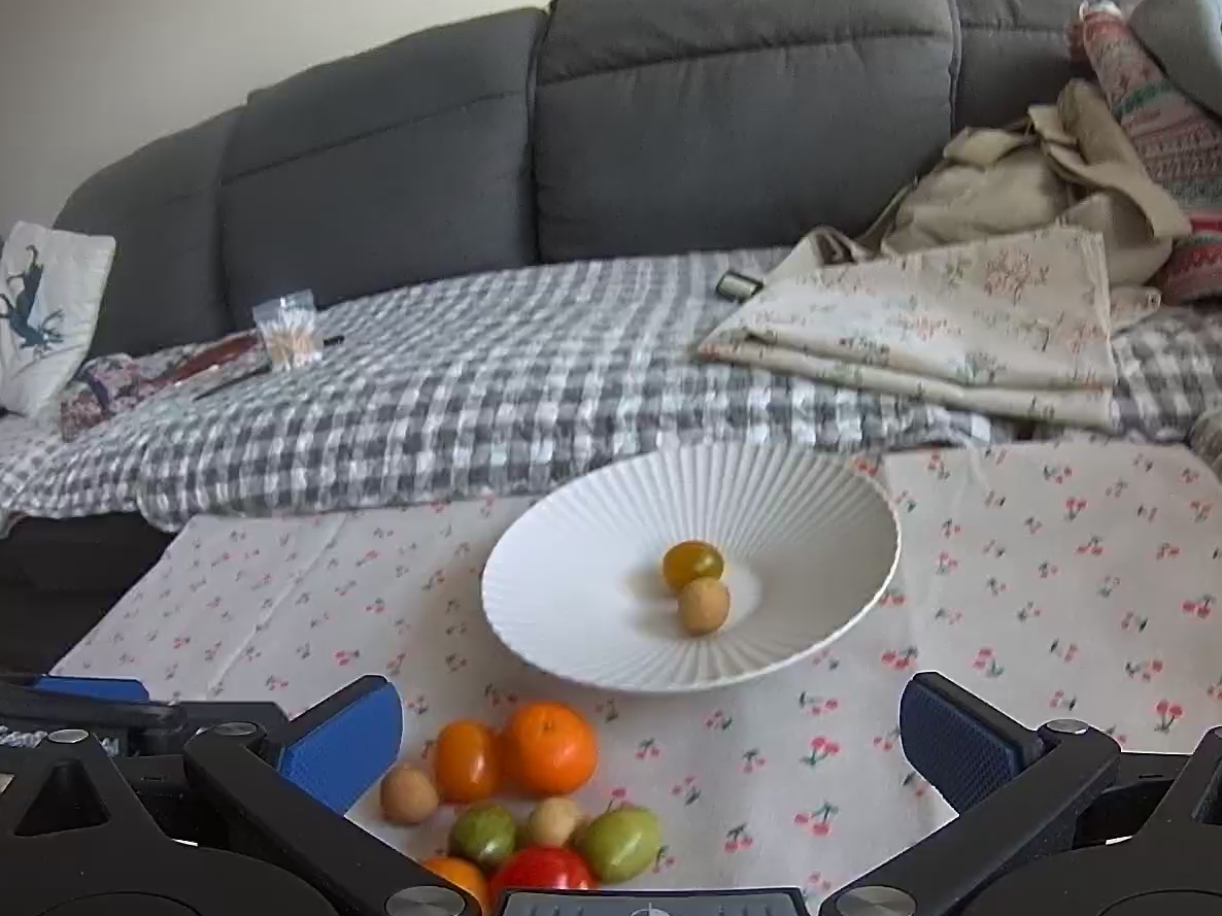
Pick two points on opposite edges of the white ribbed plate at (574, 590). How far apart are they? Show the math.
Real size ≈ 20.9 cm
Edges: (487, 617), (896, 519)
Apparent size = √((896 - 487)² + (617 - 519)²) = 421 px
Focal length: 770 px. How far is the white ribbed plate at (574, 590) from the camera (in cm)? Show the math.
Distance = focal length · real size / apparent size = 770 · 20.9 / 421 = 38.2 cm
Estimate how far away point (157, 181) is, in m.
1.14
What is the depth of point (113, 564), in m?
0.67
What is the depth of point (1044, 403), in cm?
46.0
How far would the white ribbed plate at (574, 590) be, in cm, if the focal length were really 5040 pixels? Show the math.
Distance = focal length · real size / apparent size = 5040 · 20.9 / 421 = 250.2 cm
